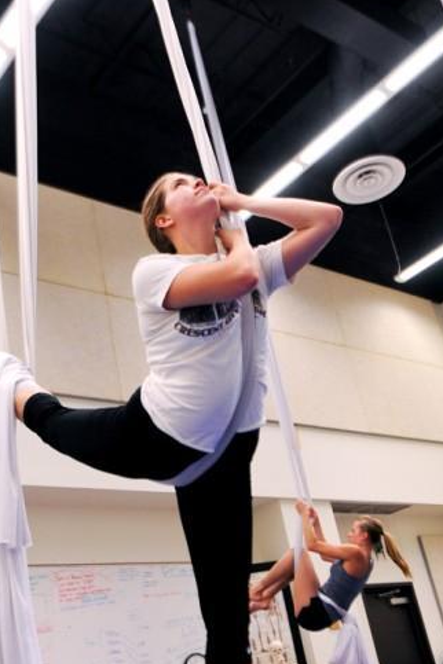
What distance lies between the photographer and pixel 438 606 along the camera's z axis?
816 centimetres

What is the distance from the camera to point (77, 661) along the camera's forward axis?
525 centimetres

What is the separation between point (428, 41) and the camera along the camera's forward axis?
566cm

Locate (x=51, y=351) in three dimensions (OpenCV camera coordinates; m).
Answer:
(-1.31, 0.15, 5.86)

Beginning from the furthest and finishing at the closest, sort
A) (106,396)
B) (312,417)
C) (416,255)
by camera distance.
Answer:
(416,255) > (312,417) > (106,396)

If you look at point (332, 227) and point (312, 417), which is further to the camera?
point (312, 417)

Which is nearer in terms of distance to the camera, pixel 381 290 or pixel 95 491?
pixel 95 491

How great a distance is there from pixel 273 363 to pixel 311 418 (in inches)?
173

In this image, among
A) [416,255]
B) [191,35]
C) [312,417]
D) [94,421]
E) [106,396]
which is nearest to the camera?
[94,421]

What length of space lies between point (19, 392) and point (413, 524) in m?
7.35

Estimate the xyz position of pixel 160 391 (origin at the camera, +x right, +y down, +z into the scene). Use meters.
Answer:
(-0.12, 0.12, 1.55)

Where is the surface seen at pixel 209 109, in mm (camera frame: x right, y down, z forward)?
(-63, -1132, 4034)

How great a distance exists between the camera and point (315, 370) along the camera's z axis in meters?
7.83

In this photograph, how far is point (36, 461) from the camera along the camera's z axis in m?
5.31

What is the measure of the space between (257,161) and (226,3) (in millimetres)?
1369

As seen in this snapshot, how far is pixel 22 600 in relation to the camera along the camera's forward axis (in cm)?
202

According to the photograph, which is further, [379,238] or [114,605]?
[379,238]

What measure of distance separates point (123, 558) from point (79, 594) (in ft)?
1.75

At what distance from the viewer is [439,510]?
846 cm

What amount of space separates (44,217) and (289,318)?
2.79 metres

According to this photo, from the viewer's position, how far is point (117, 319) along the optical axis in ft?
21.2

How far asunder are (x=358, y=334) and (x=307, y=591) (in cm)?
581

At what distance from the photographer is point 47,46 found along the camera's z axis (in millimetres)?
6035
